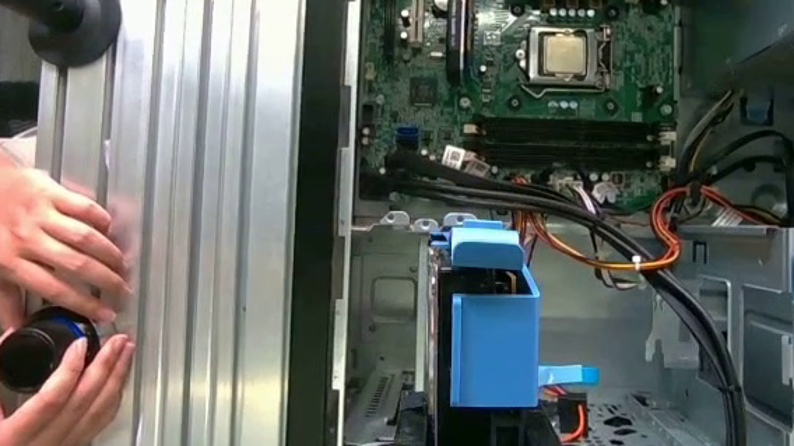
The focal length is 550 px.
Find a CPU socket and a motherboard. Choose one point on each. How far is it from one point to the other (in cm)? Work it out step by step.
CPU socket: at (566, 56), depth ≈ 42.6 cm
Motherboard: at (519, 31), depth ≈ 43.3 cm
Offset across the image ≈ 4.2 cm
Depth offset = 43.3 - 42.6 = 0.7 cm
Straight-line distance = √(offset across the image² + depth offset²) = √(4.2² + 0.7²) = 4.3 cm
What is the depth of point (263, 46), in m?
0.453
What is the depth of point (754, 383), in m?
0.308
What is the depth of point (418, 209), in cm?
43.4
